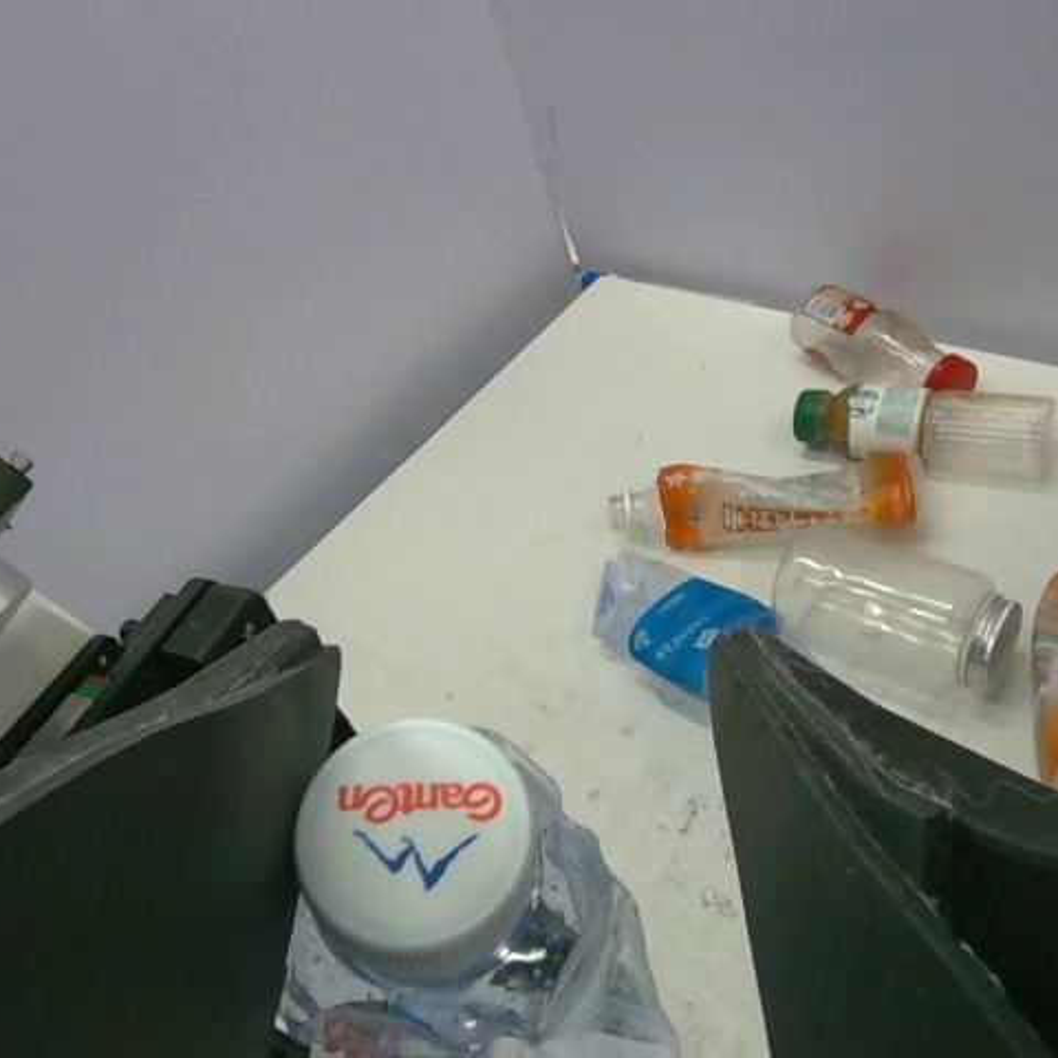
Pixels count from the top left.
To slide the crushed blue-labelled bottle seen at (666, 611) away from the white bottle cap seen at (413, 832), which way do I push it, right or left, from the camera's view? right
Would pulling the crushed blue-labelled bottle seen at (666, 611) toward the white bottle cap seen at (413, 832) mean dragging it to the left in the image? yes
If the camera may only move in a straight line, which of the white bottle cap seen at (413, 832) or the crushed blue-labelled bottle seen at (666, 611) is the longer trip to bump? the crushed blue-labelled bottle
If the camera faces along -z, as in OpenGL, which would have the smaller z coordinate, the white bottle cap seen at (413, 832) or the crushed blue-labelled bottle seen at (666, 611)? the crushed blue-labelled bottle
